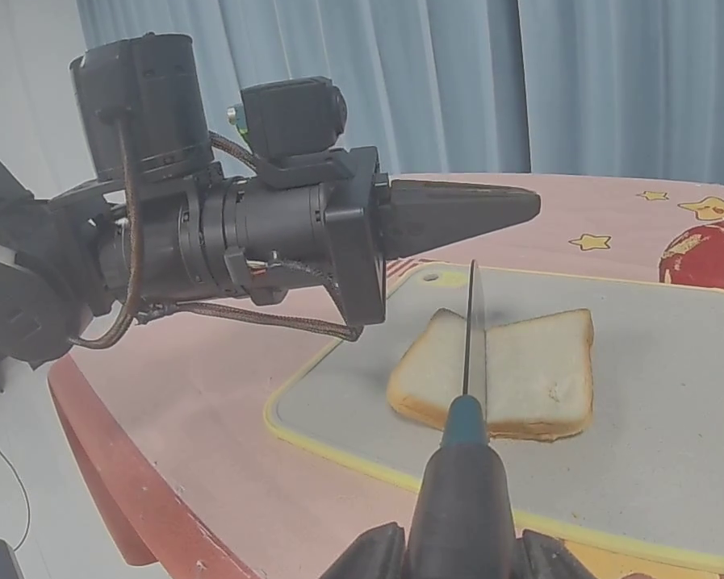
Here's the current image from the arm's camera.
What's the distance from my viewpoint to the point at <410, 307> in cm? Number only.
30.1
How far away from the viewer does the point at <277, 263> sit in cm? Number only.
18.3
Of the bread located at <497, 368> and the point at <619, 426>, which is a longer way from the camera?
bread located at <497, 368>
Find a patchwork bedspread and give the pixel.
Not visible
